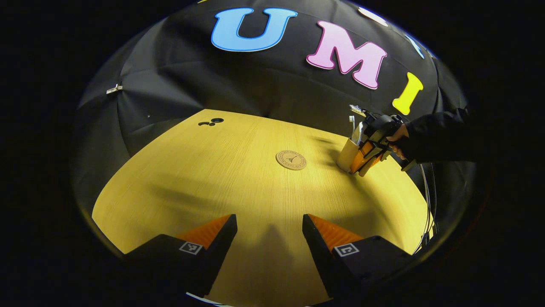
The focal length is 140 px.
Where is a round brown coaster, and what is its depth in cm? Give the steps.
Pixel: (290, 159)
Edges: (276, 156), (306, 163)
Size in the image = √((306 − 276)² + (163 − 156)²) = 31 px
Real size ≈ 8.9 cm
Distance from the camera = focal length × real size ÷ size in the image = 140 × 8.9 ÷ 31 = 40.2 cm
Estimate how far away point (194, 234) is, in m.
0.088
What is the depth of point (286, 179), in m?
0.310
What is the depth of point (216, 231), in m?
0.101
